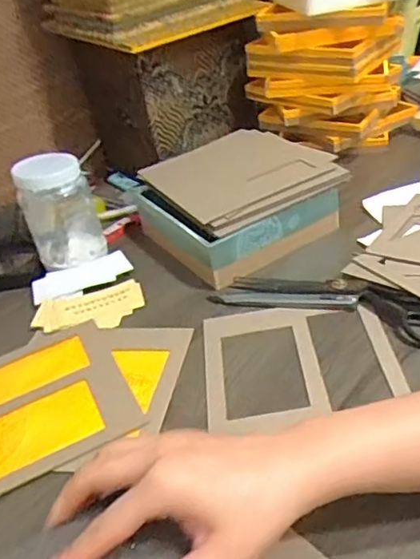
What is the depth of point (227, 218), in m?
0.668
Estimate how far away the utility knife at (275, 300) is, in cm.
59.1
